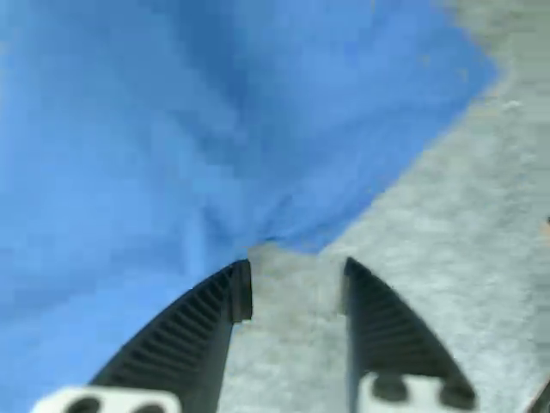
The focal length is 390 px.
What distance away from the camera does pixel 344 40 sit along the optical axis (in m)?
0.174

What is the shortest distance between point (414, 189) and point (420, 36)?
7.0 centimetres

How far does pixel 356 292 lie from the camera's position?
115mm

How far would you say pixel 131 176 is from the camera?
0.647 ft

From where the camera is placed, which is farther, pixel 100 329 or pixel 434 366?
pixel 100 329

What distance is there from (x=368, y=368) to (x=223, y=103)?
0.455ft

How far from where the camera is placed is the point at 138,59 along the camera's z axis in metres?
0.181

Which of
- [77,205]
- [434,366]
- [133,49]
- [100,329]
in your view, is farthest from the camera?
[100,329]

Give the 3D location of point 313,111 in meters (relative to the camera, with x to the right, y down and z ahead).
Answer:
(0.019, -0.045, 0.184)

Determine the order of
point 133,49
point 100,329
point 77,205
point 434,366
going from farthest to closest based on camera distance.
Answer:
point 100,329 → point 77,205 → point 133,49 → point 434,366

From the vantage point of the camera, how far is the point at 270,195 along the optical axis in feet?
0.646

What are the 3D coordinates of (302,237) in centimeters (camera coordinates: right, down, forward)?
(1.5, 1.6, 20.2)

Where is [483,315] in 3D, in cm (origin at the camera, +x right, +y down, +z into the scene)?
(11.3, 5.8, 21.0)

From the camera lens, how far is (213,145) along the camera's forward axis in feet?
0.627

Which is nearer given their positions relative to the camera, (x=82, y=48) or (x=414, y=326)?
(x=414, y=326)

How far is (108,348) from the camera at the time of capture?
0.229m

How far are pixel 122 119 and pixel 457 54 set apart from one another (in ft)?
0.518

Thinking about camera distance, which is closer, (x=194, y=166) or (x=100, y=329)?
(x=194, y=166)

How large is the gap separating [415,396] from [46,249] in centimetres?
20.5

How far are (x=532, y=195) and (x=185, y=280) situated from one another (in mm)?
182

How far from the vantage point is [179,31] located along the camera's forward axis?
6.97 inches

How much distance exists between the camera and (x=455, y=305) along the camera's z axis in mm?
209

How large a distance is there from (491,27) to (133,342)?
0.608 ft
